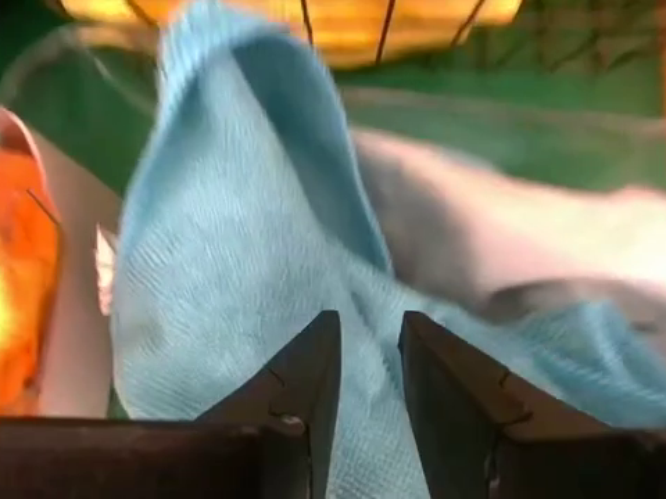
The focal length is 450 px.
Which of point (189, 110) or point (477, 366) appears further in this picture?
point (189, 110)

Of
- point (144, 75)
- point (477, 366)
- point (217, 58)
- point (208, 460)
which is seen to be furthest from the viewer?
point (144, 75)

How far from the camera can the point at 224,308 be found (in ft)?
0.40

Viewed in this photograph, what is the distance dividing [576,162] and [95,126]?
248 mm

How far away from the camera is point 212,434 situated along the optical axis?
0.113 feet

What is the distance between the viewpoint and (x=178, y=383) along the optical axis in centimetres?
11.3

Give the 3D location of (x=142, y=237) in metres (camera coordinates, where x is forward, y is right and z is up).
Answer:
(0.119, -0.051, 0.003)

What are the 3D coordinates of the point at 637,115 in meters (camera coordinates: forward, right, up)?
(0.227, 0.151, 0.066)

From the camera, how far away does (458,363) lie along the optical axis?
0.07 meters

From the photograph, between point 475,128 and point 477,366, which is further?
point 475,128

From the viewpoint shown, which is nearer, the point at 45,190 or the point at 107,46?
the point at 45,190

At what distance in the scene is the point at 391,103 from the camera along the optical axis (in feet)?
0.76

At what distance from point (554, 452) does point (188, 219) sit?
0.10 metres

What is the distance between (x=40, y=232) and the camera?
144 millimetres

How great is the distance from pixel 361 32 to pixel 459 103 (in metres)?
0.06

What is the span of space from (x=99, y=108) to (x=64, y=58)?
3.5 centimetres

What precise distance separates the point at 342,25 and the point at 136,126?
0.384 feet

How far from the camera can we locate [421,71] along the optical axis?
23.3cm

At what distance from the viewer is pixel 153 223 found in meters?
0.12

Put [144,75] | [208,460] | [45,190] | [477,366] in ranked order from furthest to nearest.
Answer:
[144,75], [45,190], [477,366], [208,460]

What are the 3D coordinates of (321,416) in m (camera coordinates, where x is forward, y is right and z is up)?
(0.070, -0.002, -0.026)

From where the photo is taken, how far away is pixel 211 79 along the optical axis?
0.402 feet
